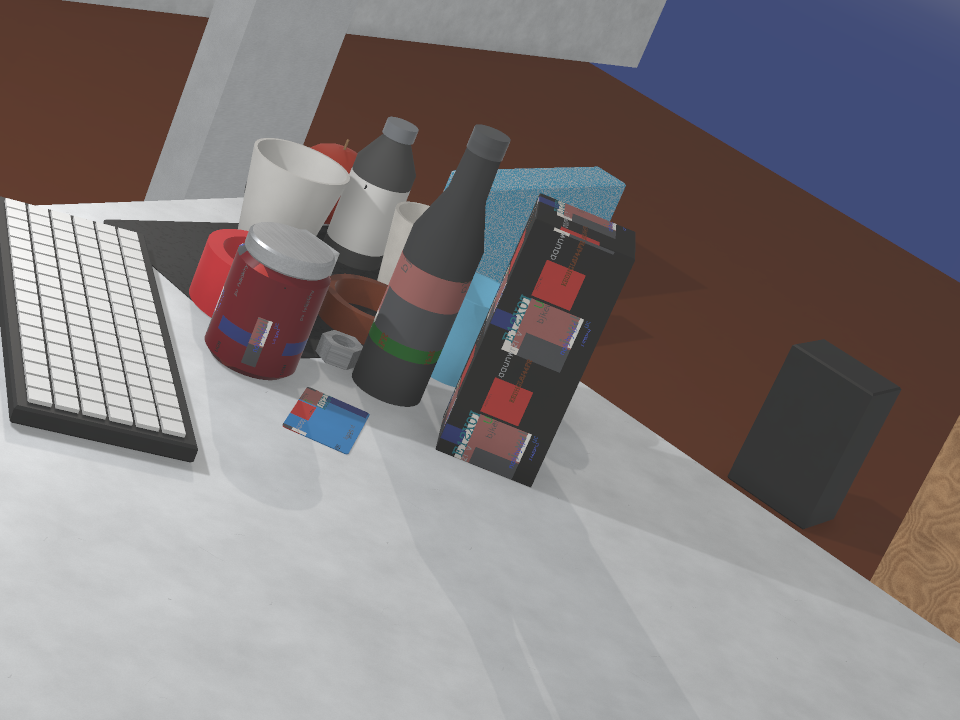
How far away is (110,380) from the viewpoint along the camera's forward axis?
1474mm

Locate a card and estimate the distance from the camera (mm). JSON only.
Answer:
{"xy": [326, 420], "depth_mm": 1592}

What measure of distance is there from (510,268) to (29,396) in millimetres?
393

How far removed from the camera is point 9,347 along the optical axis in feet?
4.81

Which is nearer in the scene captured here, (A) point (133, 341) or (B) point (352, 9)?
(A) point (133, 341)

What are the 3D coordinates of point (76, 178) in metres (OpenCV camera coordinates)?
(-0.815, -0.367, 4.204)

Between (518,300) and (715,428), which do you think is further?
(715,428)

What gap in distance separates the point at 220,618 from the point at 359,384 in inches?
16.48

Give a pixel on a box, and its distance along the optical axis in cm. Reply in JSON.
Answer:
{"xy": [536, 340], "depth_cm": 158.3}

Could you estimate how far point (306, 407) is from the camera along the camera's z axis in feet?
5.24

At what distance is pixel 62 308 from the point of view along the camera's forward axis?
154.6 cm

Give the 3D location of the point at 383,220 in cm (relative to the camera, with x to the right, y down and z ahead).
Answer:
(-8.8, -12.7, 188.8)

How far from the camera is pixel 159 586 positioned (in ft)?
4.22

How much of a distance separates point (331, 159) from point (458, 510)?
45.7cm

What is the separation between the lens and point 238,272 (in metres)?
1.58

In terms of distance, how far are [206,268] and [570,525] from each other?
0.36 meters

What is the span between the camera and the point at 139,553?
51.71 inches

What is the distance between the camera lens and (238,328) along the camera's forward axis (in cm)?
158.9

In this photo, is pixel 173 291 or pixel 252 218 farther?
pixel 252 218
